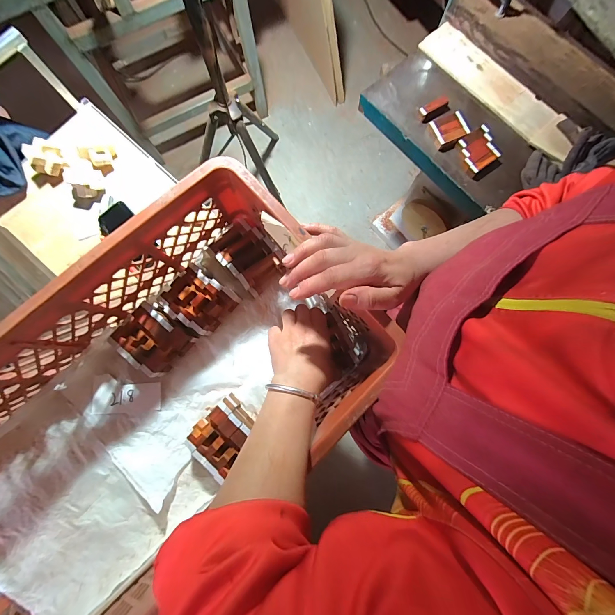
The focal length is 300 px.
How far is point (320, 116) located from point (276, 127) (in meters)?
0.263

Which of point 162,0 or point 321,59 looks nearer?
point 162,0

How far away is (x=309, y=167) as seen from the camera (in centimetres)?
159.6

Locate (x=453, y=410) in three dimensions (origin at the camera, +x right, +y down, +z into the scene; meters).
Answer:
(0.103, 0.072, 0.210)

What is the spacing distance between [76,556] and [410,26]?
2.631 metres

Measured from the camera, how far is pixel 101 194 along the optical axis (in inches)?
28.38

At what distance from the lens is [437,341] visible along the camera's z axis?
24.5cm

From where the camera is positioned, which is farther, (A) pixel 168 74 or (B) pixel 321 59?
(A) pixel 168 74

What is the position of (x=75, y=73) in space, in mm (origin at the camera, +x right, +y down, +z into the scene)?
(-837, -843, 1075)

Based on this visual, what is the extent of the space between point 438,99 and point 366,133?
0.971 metres

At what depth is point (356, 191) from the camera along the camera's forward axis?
5.184 ft

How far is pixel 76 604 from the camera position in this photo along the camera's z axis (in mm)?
421

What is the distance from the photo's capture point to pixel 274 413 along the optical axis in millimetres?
317

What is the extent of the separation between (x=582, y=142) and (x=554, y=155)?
63 millimetres

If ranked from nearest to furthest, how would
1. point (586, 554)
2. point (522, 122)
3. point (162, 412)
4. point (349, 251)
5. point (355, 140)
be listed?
point (586, 554), point (349, 251), point (162, 412), point (522, 122), point (355, 140)

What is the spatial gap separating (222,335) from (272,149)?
1.444 meters

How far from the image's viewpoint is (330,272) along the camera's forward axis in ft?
1.028

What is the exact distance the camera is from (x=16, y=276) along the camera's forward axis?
62.5cm

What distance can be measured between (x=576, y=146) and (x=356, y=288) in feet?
2.486

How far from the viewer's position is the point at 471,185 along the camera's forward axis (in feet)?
2.364

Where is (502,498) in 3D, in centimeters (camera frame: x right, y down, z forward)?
(10.2, 10.0, 15.6)

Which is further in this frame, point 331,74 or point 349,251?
point 331,74

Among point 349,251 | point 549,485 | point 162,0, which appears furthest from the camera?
point 162,0
